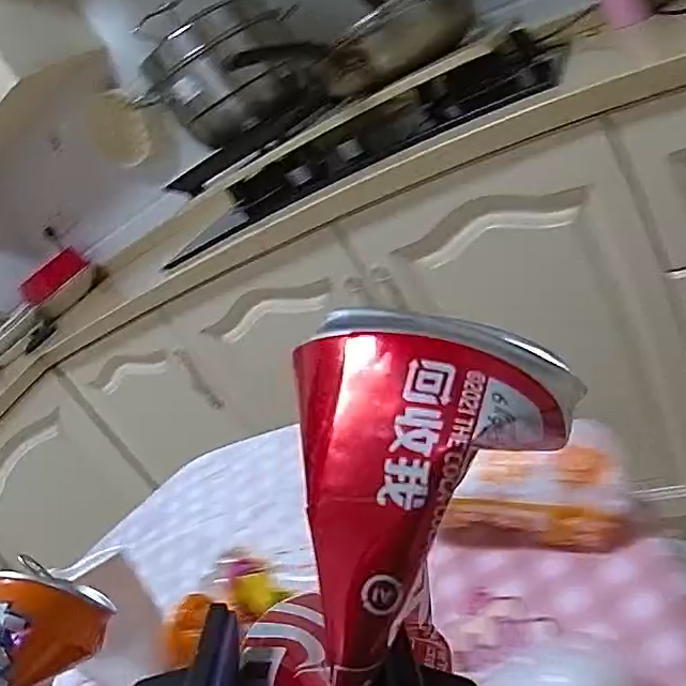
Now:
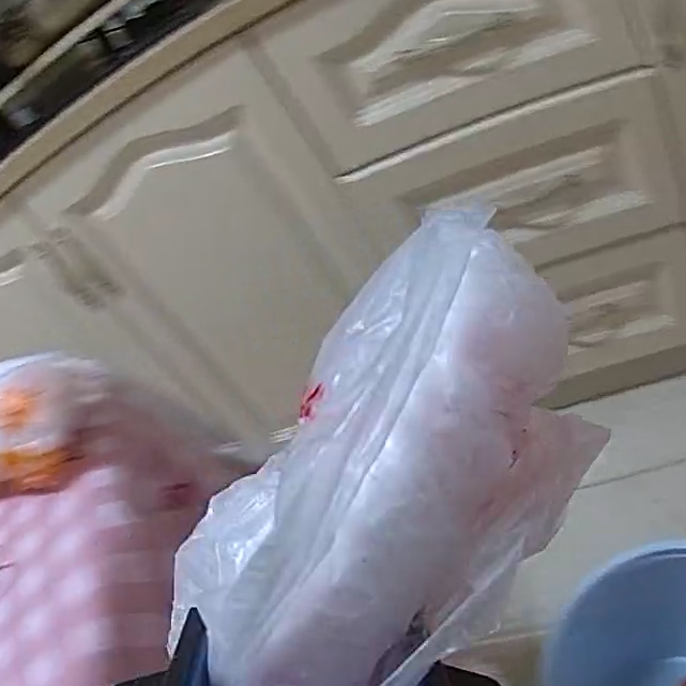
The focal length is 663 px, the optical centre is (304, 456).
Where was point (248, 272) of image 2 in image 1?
[560, 347]
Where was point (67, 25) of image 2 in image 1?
[403, 67]
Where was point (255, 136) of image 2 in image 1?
[597, 217]
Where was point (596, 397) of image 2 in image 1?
out of view
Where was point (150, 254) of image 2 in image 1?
[467, 311]
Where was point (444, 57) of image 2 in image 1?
out of view
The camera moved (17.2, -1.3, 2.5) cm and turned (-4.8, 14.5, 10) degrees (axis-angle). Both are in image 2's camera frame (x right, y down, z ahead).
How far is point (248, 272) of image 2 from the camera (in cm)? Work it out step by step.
Same point in image 1: (560, 347)
Lens distortion: too large to triangulate
Depth by eye ≈ 88.8 cm
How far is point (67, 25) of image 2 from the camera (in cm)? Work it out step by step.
Same point in image 1: (403, 67)
Lens distortion: too large to triangulate
Depth by eye ≈ 77.4 cm
